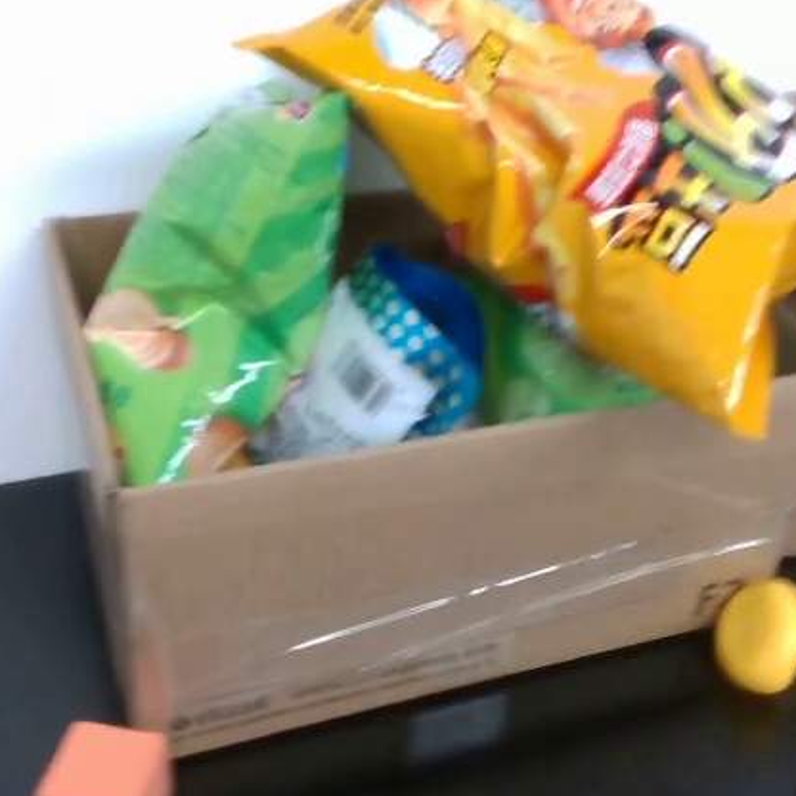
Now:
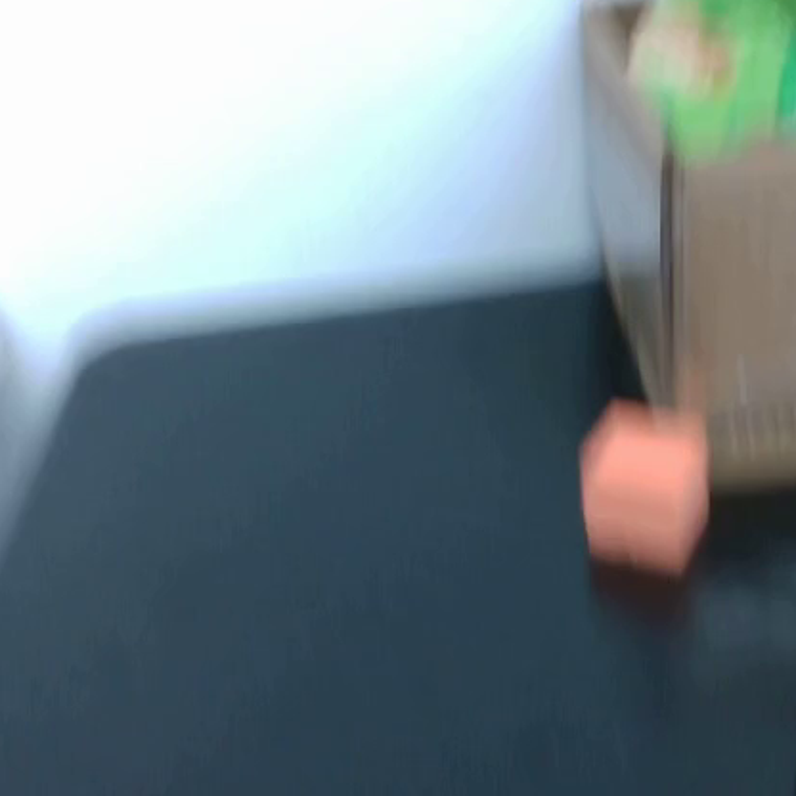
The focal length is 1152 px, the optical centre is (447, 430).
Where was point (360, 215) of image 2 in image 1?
out of view
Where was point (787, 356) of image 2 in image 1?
[240, 654]
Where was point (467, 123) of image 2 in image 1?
out of view
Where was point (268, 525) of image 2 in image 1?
out of view
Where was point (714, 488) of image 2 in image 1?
[180, 763]
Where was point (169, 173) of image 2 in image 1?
out of view
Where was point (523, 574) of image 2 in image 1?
out of view
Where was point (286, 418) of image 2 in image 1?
out of view
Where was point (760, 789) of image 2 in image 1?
out of view
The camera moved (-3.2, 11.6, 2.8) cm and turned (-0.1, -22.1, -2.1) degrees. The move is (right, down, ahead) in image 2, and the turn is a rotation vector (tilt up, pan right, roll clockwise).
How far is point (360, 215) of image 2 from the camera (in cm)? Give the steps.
Match in image 1: out of view, so can't triangulate
Depth by eye ~ 62.6 cm
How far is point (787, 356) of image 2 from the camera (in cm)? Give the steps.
Match in image 1: (240, 654)
Lens distortion: small
Without the rotation = (240, 654) rotated by (0.1, 22.1, 2.1) degrees = (682, 653)
Disparity in y = 653 - 356 = 297 px
Pixels from centre = 653 - 430 = 223 px
Depth = (focal length * move down - pixels from centre * move ahead) / disparity = (1152 * 11.6 - 223 * 2.8) / 297 = (13363.2 - 624.4) / 297 = 12738.8 / 297 = 42.9 cm
